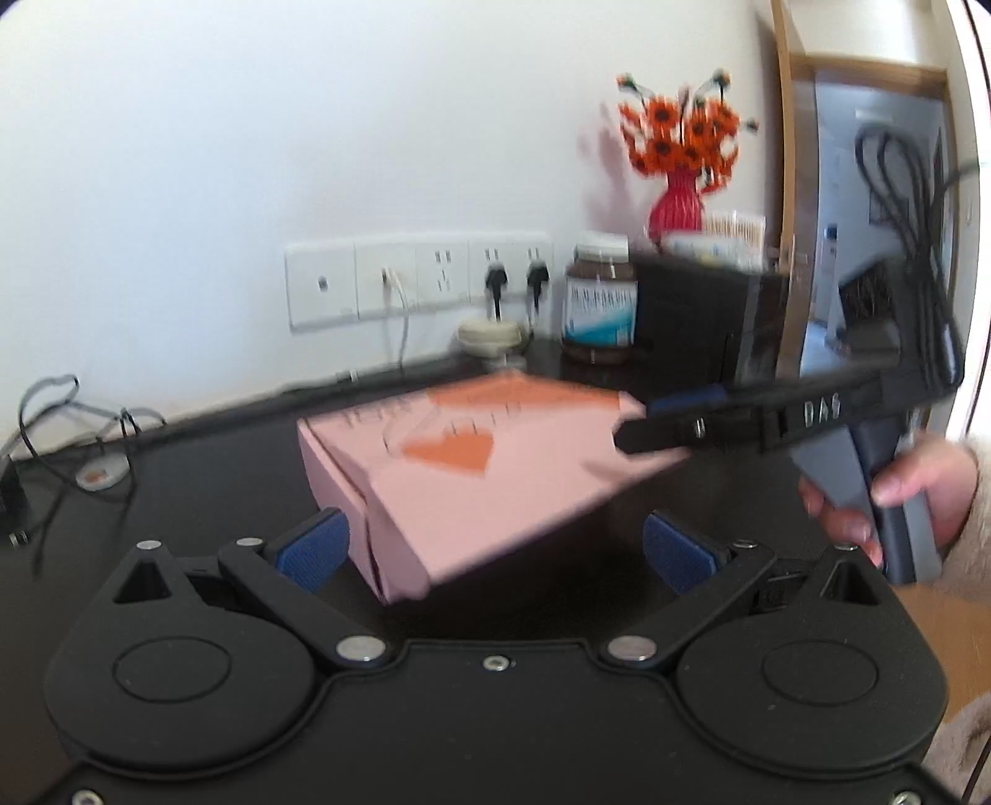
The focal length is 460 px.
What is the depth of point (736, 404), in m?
0.16
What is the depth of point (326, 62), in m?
0.41
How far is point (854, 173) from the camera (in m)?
2.94
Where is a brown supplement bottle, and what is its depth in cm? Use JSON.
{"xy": [600, 280], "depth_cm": 54.9}
